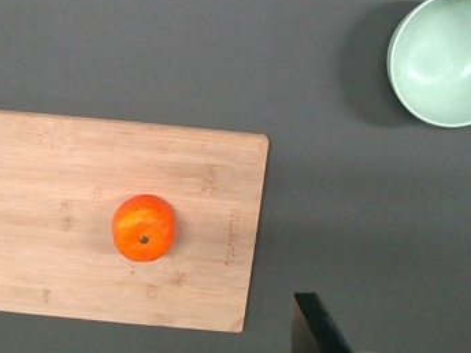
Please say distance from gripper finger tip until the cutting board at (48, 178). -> approximately 44.1 cm
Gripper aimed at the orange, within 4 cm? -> no
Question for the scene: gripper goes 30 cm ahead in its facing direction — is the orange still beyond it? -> yes
